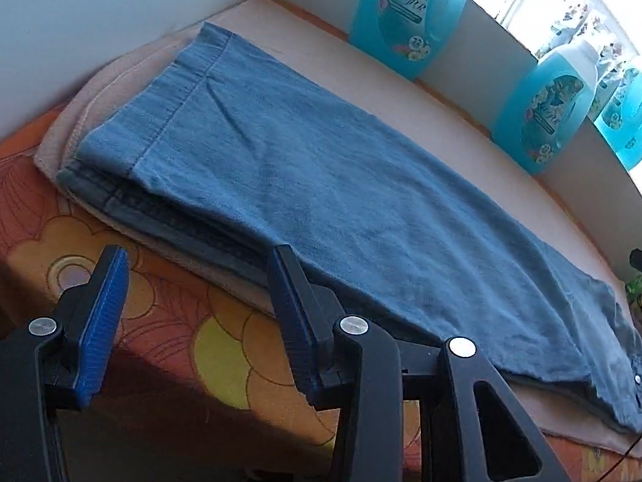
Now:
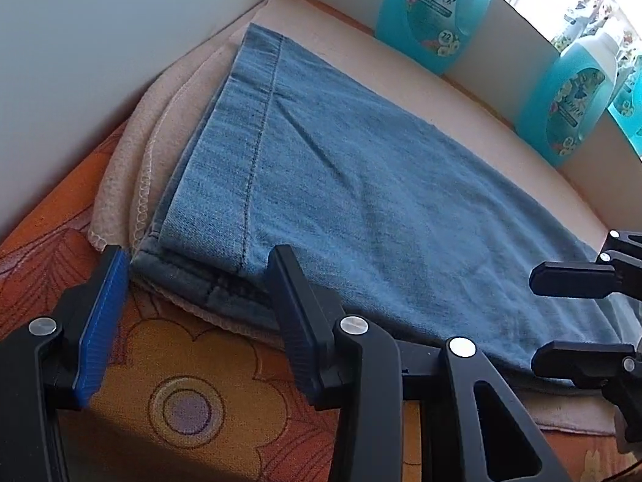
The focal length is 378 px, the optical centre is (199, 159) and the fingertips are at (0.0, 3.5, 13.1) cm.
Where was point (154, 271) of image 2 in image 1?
[70, 182]
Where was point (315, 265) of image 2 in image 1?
[193, 199]
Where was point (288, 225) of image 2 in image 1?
[182, 166]
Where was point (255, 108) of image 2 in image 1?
[185, 86]
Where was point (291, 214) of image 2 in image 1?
[189, 160]
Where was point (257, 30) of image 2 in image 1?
[210, 27]
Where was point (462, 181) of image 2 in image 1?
[389, 163]
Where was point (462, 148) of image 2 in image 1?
[403, 137]
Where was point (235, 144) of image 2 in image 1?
[155, 108]
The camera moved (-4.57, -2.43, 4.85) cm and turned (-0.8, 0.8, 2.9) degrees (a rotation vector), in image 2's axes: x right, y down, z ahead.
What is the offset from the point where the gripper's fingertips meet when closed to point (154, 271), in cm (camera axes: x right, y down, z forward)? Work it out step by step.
Same point in image 1: (70, 182)
Lens distortion: small
Corrected for the turn = (70, 182) rotated by (0.8, -0.8, -2.9) degrees = (65, 183)
Parallax in x = 65 - 154 = -89 px
Pixels from centre = 65 - 199 = -134 px
Depth = (focal length · move right - pixels from centre · move ahead) / parallax = (378 · (-4.57) - (-134) · 4.85) / (-89) = (-1727.46 - (-649.9)) / (-89) = -1077.56 / (-89) = 12.1 cm
Right of the camera = (x - centre x) · depth / focal length = (154 - 199) · 12.1 / 378 = -1.4 cm
Down from the camera = (y - centre y) · depth / focal length = (271 - 159) · 12.1 / 378 = 3.6 cm
Offset = (right, down, depth) - fingertips = (-1.4, 3.6, 12.1) - (0.0, 3.5, 13.1) = (-1.4, 0.1, -1.0) cm
Between the fingers? yes
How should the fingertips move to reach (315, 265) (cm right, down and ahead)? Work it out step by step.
Same point in image 1: (193, 199)
Lens distortion: small
Corrected for the turn = (193, 199) rotated by (0.8, -0.8, -2.9) degrees = (190, 194)
Parallax in x = 190 - 315 = -125 px
Pixels from centre = 190 - 199 = -9 px
Depth = (focal length · move right - pixels from centre · move ahead) / parallax = (378 · (-4.57) - (-9) · 4.85) / (-125) = (-1727.46 - (-43.65)) / (-125) = -1683.81 / (-125) = 13.5 cm
Right of the camera ≈ 4.4 cm
Down from the camera ≈ 4.0 cm
Offset = (right, down, depth) - fingertips = (4.4, 4.0, 13.5) - (0.0, 3.5, 13.1) = (4.4, 0.5, 0.4) cm
Between the fingers? maybe
